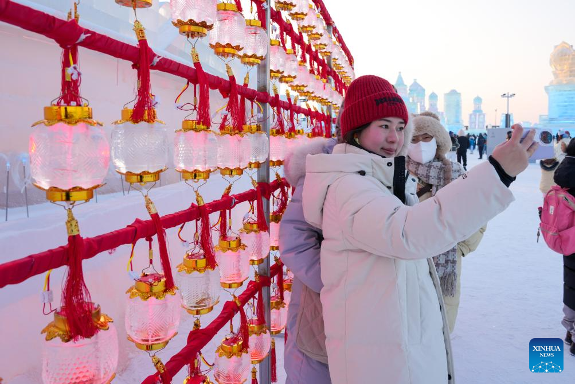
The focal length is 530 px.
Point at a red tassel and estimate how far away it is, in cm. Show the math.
Position in the image: (143, 80)
Edges: (139, 22), (144, 120)
Apparent span = sqrt((144 - 139)^2 + (120 - 22)^2) = 98 px
Physical span ≈ 26.6 cm
Distance from the camera = focal length * physical span / apparent span = 530 * 26.6 / 98 = 143.9 cm
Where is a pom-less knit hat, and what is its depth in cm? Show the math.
Position in the image: (371, 103)
Edges: (341, 113), (400, 96)
Apparent span = sqrt((400 - 341)^2 + (113 - 96)^2) = 61 px
Physical span ≈ 21.5 cm
Distance from the camera = focal length * physical span / apparent span = 530 * 21.5 / 61 = 186.8 cm
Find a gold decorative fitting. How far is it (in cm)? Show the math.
Position in the image: (63, 329)
Edges: (40, 332), (109, 316)
Apparent span = sqrt((109 - 40)^2 + (332 - 316)^2) = 71 px
Physical span ≈ 16.5 cm
Distance from the camera = focal length * physical span / apparent span = 530 * 16.5 / 71 = 123.2 cm
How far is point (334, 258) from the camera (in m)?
1.720
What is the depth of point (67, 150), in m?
1.183
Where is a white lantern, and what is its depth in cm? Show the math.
Position in the image: (68, 154)
Edges: (66, 107), (70, 200)
Apparent span = sqrt((70 - 66)^2 + (200 - 107)^2) = 93 px
Physical span ≈ 20.9 cm
Distance from the camera = focal length * physical span / apparent span = 530 * 20.9 / 93 = 119.1 cm
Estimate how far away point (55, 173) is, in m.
1.185
